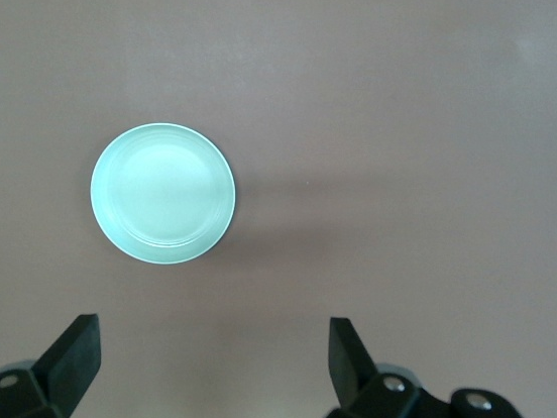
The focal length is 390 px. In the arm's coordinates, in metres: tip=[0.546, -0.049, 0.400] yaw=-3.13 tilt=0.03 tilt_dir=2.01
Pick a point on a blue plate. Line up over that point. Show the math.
Blue plate: pixel (161, 182)
Spot straight below the gripper: (229, 186)
Offset right in the image ≈ -0.096 m
Offset up in the image ≈ 0.006 m
Image right, in the arm's axes = (cos(yaw), sin(yaw)) = (cos(-3.13), sin(-3.13)) = (-1.000, -0.012)
Image up, in the arm's axes = (-sin(yaw), cos(yaw)) = (0.012, -1.000)
Move = offset right · image right + offset up · image up = -0.096 · (-1.000, -0.012) + 0.006 · (0.012, -1.000) = (0.096, -0.005) m
Target = tip + move = (0.546, -0.049) + (0.096, -0.005) = (0.642, -0.054) m
Distance to move = √(0.096² + (-0.005)²) = 0.096 m
Already lined up (within 0.02 m)? 0.096 ≥ 0.02, so no
